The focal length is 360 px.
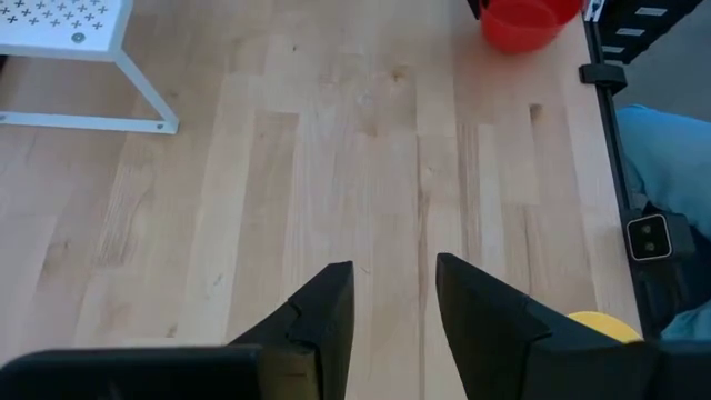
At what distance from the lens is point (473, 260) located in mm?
377

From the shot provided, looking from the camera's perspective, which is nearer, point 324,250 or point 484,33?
point 324,250

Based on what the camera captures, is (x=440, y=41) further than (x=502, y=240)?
Yes

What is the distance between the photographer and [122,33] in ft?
0.946

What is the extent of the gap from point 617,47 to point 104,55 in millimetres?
803

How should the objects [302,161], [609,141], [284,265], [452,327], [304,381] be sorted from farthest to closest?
[609,141] → [302,161] → [284,265] → [452,327] → [304,381]

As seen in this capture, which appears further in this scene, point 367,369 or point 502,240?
point 502,240

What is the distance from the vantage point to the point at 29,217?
1.196 feet

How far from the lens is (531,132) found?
16.92 inches

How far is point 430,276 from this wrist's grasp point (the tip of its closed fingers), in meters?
0.274

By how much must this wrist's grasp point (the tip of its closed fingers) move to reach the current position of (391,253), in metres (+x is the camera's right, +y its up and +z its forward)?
(0.024, -0.033, 0.265)

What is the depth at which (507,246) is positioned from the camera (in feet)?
1.261

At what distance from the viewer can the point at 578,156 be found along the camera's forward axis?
16.68 inches

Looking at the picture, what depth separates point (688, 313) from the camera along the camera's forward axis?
1.160ft

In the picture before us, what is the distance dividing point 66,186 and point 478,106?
47.0 cm

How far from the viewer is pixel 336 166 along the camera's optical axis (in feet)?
1.319

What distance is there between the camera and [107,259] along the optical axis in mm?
357

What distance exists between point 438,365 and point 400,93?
0.995 ft

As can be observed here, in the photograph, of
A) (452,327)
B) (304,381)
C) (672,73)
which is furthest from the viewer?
(672,73)

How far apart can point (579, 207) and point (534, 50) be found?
20.6 cm

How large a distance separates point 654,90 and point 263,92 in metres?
1.737

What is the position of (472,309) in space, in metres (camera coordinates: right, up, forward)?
(0.025, -0.023, 0.079)

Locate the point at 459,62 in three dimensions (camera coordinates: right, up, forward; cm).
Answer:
(12.8, 17.9, 45.6)

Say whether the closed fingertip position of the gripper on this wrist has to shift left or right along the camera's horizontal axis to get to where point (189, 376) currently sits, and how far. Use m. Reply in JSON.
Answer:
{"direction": "left", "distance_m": 0.027}

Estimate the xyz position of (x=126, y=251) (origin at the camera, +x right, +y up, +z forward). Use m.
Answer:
(-0.234, -0.048, 0.360)

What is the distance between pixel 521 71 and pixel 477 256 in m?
0.251

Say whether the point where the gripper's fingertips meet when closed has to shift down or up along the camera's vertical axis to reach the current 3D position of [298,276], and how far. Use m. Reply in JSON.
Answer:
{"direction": "down", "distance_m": 0.054}
